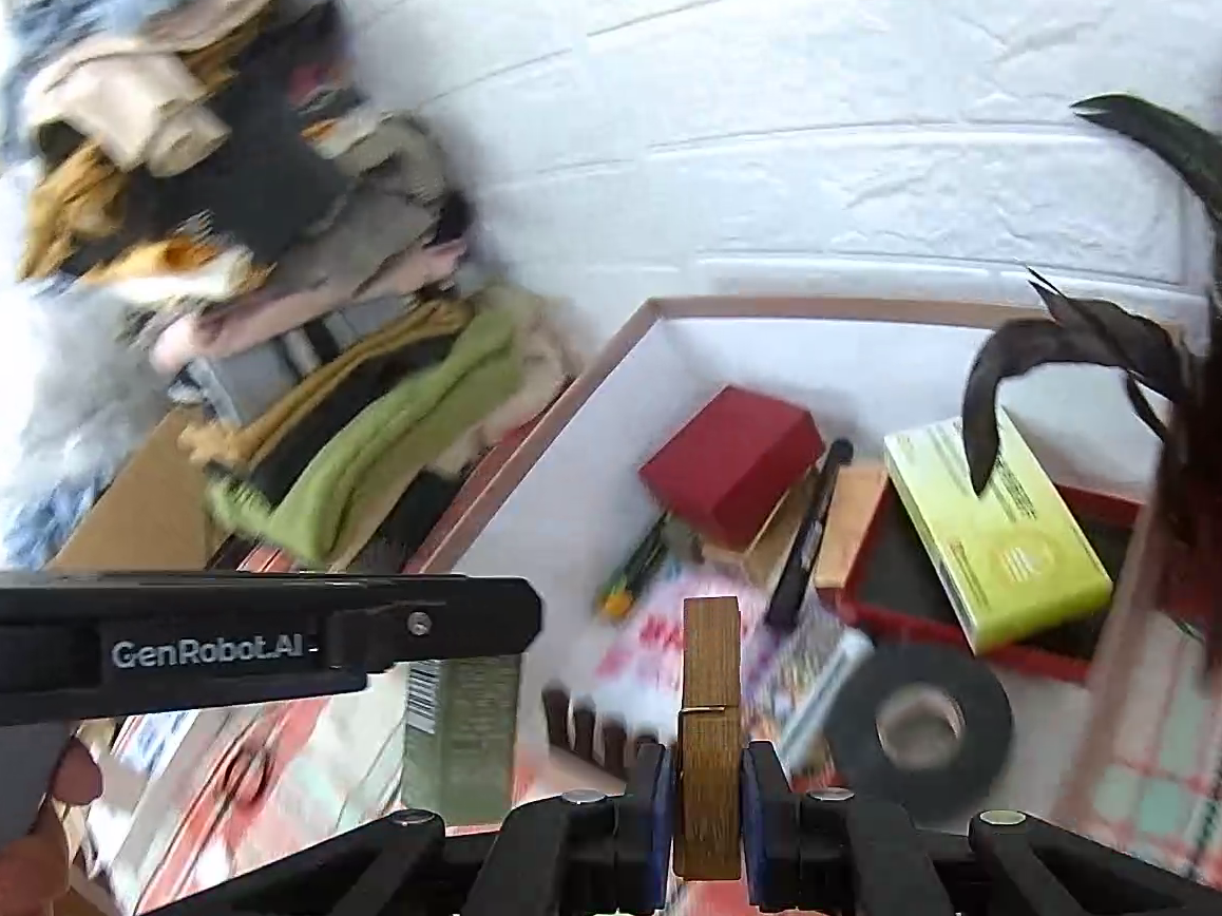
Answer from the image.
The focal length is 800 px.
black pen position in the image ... (810, 533)
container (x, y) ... (742, 335)
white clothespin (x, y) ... not in this picture
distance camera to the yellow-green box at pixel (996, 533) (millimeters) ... 336
